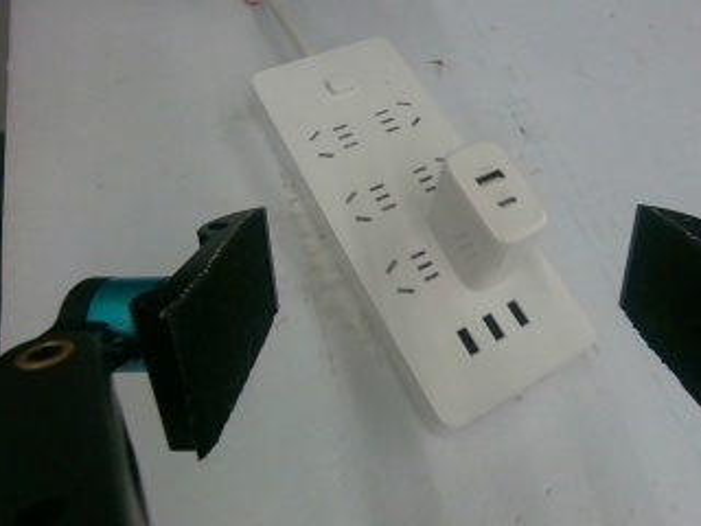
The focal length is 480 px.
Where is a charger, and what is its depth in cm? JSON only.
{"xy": [487, 215], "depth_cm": 18.4}
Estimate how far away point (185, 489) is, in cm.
20.0
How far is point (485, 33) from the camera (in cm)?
34.3
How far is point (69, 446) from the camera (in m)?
0.052
